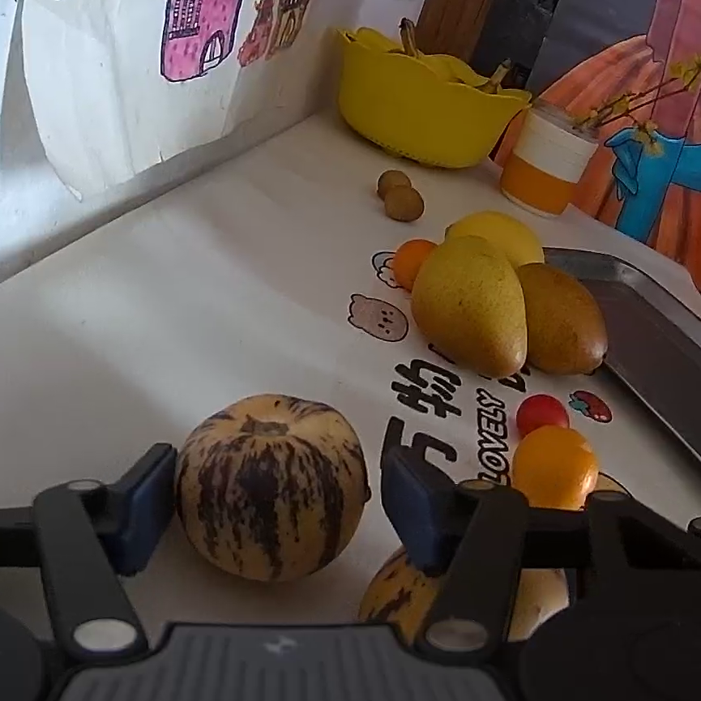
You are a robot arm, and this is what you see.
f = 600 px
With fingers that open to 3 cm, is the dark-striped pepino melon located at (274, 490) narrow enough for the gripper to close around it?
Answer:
No.
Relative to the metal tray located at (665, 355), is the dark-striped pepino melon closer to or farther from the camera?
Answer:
closer
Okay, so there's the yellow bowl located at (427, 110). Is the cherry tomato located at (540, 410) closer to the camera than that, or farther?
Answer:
closer
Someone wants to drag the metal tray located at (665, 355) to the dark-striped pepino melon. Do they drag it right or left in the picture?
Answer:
left
